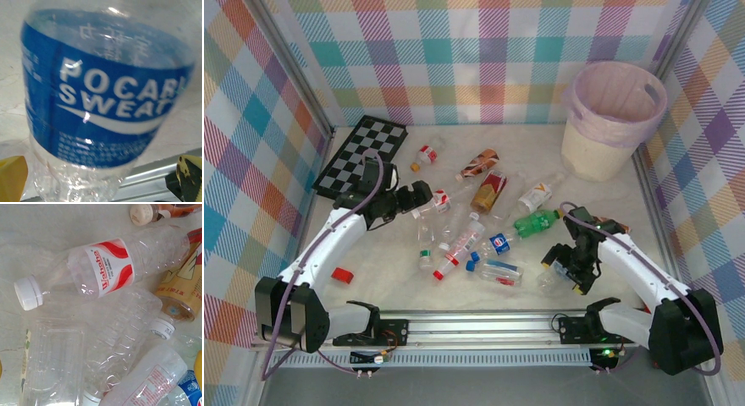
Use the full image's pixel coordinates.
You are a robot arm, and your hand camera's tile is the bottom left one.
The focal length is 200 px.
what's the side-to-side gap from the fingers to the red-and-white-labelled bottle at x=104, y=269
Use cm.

right 0.8

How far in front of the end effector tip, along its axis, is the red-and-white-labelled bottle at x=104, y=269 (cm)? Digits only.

11.7

